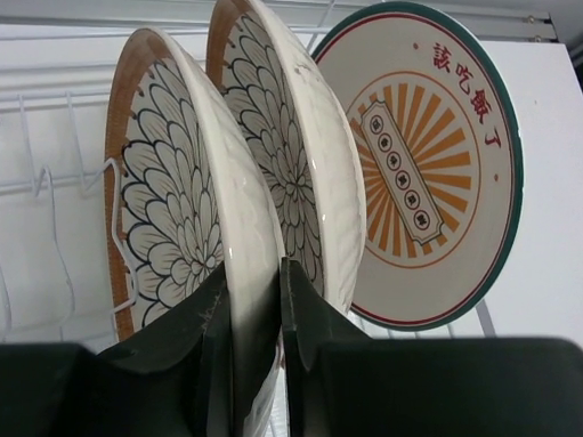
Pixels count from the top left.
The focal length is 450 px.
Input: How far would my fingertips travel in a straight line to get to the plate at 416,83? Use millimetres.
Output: 164 millimeters
